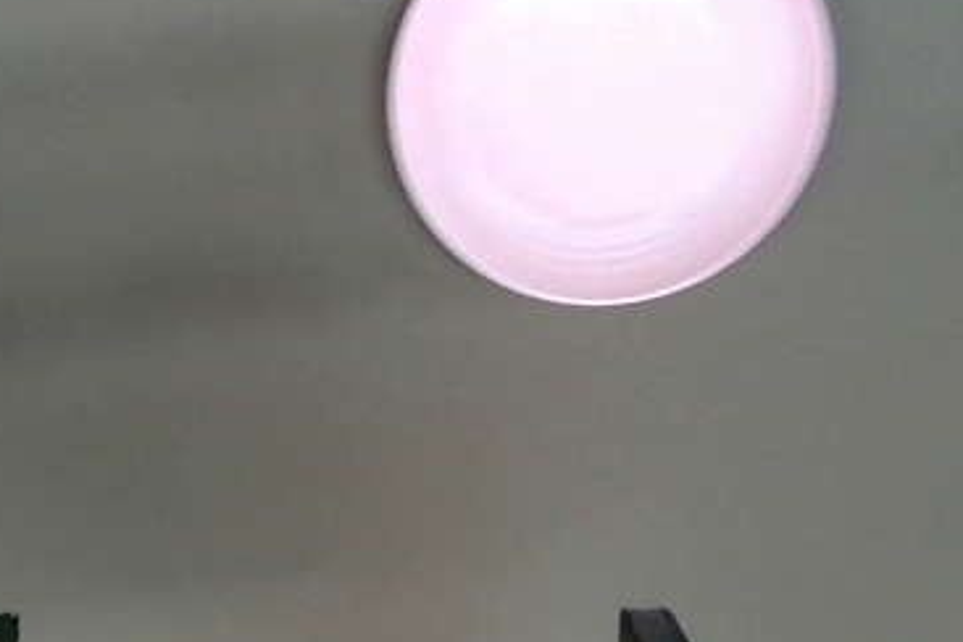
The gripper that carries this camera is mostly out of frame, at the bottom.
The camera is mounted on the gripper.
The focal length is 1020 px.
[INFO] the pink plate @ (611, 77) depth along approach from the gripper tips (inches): 12.7
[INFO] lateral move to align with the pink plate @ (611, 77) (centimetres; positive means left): -11.8
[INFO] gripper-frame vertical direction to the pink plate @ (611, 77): up
